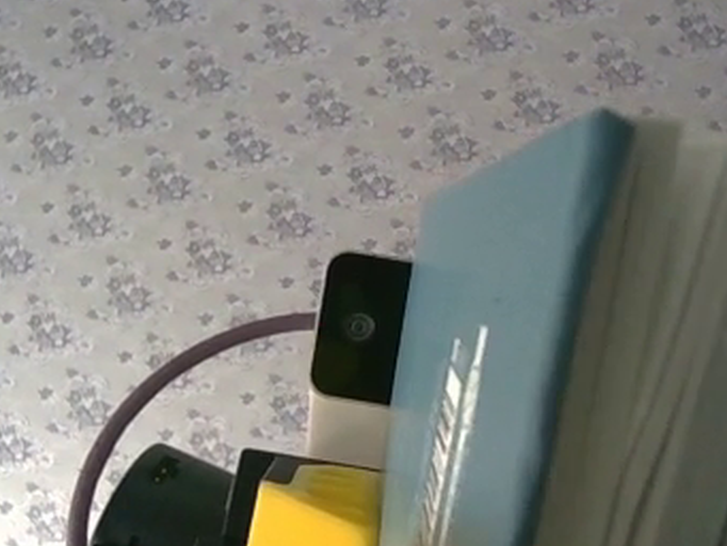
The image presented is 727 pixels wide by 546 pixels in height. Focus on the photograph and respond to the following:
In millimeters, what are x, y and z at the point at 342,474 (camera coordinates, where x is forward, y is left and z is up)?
(194, 5, -47)

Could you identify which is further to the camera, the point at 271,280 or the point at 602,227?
the point at 271,280

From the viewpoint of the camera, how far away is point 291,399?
31.06 inches

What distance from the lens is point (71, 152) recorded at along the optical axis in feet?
2.842

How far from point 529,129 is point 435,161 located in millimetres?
95

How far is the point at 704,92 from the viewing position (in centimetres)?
77.8

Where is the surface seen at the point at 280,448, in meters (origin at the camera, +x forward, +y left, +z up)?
(0.782, 0.077, -0.166)

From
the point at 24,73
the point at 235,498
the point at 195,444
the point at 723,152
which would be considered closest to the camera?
the point at 723,152

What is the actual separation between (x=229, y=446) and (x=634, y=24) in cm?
56.1

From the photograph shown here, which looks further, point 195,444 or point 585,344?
point 195,444

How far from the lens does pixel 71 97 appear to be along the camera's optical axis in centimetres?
87.7

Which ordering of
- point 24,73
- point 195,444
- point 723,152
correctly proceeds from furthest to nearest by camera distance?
point 24,73 → point 195,444 → point 723,152

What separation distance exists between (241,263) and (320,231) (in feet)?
0.271

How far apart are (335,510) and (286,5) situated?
773 millimetres

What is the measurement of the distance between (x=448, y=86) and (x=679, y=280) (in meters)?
0.800

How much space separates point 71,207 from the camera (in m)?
0.855

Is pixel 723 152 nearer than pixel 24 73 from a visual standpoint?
Yes

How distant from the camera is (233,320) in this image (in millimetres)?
810

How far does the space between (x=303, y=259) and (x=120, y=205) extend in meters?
0.194

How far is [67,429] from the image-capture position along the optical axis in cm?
81.6

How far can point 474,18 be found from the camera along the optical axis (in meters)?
0.829

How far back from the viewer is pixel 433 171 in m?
0.808

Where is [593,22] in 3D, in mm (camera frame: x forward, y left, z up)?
(808, -224, 243)
